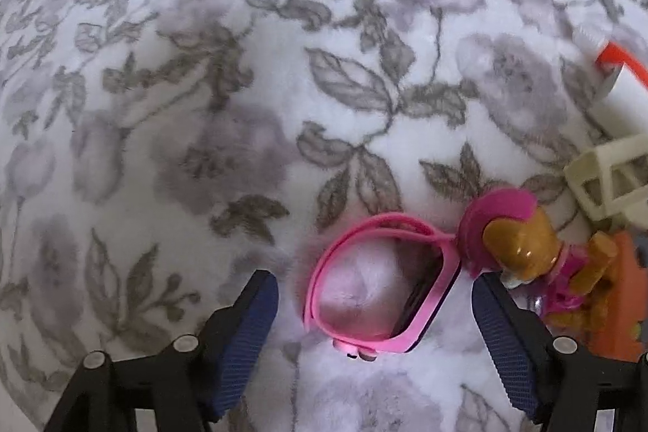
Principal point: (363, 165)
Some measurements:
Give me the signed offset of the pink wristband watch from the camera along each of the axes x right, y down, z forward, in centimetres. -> [1.0, 1.8, 14.4]
